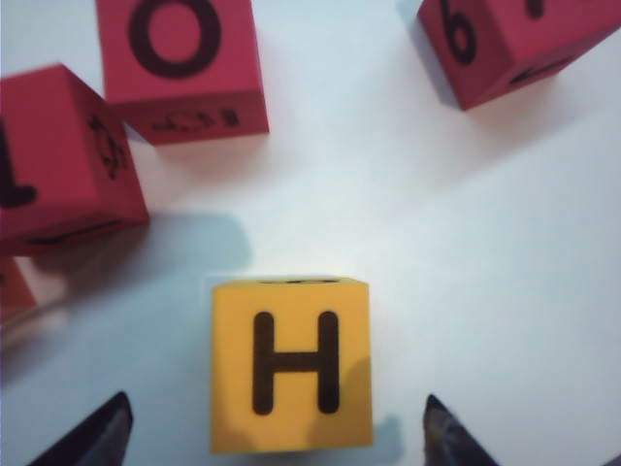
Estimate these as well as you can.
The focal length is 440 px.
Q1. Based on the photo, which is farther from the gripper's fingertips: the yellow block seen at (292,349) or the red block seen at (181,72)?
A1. The red block

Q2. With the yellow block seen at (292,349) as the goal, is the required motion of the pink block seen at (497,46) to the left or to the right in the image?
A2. Left

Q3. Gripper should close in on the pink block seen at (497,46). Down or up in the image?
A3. Up

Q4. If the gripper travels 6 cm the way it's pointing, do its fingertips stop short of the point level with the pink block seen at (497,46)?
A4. Yes

